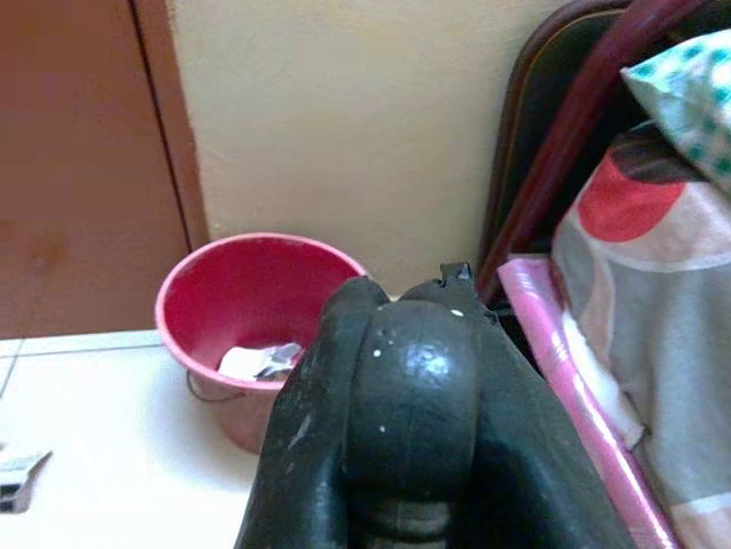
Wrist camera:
**The surface at x=222, y=214 — depth? Answer in cm. No need to be exact. Reply in plain English.**
The range from the camera to the surface at x=222, y=214 is 71 cm.

**distance from camera to the surface at x=412, y=325? Answer in cm. No need to be exact. Reply in plain English.**
In this image, the depth of the surface at x=412, y=325 is roughly 6 cm.

**Relative to the camera, is the surface at x=319, y=397 farther off than the surface at x=383, y=191? Answer yes or no.**
no

**Could you estimate how far the surface at x=593, y=235 is from the camera? Answer in cm. No need to be exact. Reply in plain English.**
Seen from the camera, the surface at x=593, y=235 lies at a depth of 53 cm.

